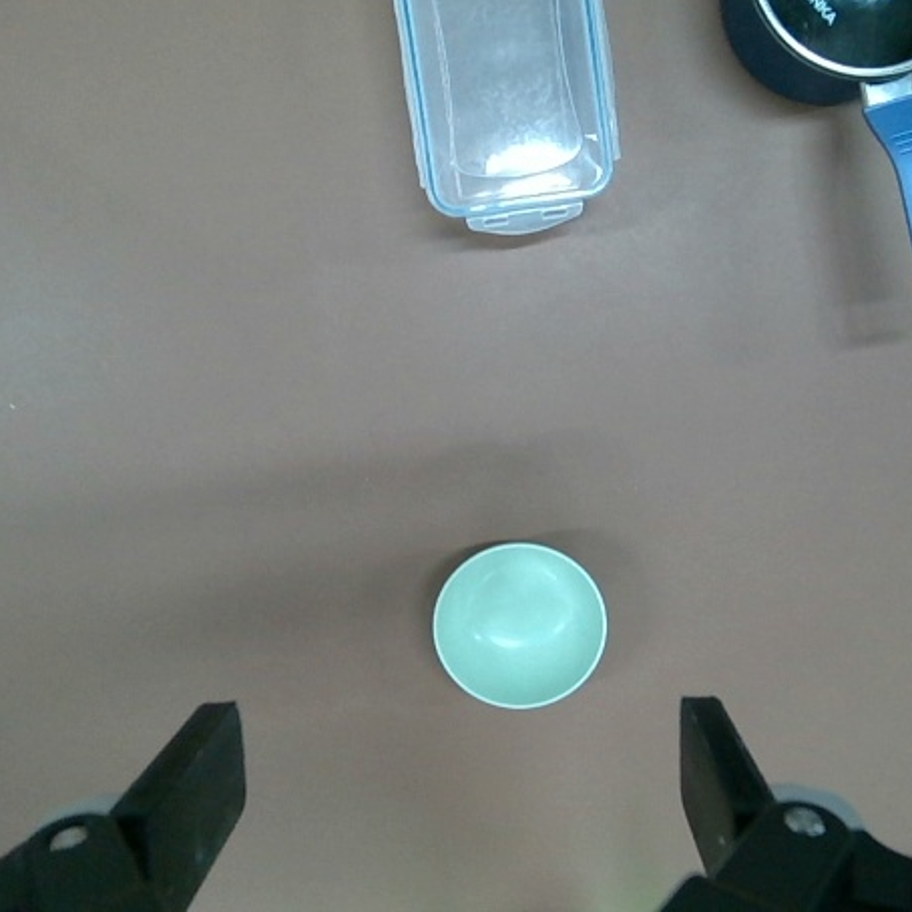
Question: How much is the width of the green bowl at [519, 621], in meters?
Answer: 0.14 m

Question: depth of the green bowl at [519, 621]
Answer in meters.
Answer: 0.64 m

